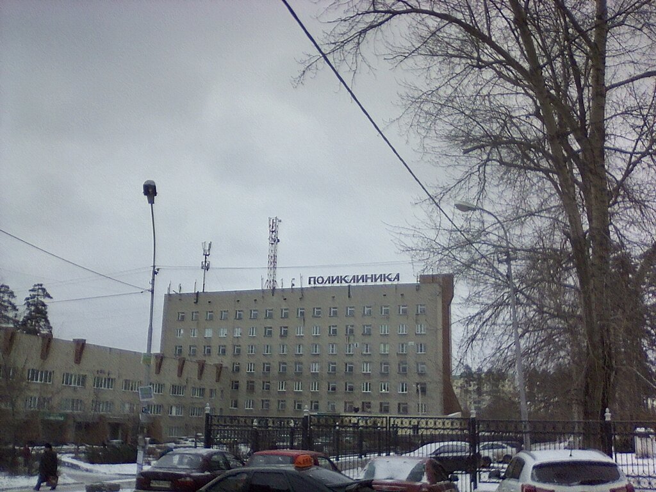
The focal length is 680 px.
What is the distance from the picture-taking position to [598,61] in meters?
18.2

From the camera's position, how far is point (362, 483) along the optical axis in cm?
1018

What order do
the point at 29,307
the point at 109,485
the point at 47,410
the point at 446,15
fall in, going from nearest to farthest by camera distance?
the point at 446,15 → the point at 109,485 → the point at 47,410 → the point at 29,307

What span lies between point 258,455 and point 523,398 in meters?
10.5

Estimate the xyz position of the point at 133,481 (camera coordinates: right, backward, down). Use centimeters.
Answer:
(-762, -2680, 923)

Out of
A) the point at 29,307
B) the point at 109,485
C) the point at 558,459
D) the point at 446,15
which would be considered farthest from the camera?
the point at 29,307

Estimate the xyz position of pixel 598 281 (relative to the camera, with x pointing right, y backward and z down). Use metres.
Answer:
(6.79, -17.16, 0.89)

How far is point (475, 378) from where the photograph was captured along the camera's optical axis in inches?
905

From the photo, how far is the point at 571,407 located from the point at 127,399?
49.1 metres

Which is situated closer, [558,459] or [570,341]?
[558,459]

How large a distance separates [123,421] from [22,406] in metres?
32.9

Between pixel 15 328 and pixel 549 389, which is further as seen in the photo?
pixel 15 328

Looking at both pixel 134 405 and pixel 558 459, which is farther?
pixel 134 405

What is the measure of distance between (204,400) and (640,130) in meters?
69.1

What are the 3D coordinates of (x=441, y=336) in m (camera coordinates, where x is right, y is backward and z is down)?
(13.01, -78.19, 10.30)

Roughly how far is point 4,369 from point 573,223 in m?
24.9

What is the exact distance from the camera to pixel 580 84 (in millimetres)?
19219

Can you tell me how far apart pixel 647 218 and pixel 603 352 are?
3.47 meters

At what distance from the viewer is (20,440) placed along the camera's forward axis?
2847 centimetres

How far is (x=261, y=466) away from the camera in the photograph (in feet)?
34.0

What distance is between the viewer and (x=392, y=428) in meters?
20.0

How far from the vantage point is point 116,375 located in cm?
6381

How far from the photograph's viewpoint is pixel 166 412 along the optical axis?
70938mm
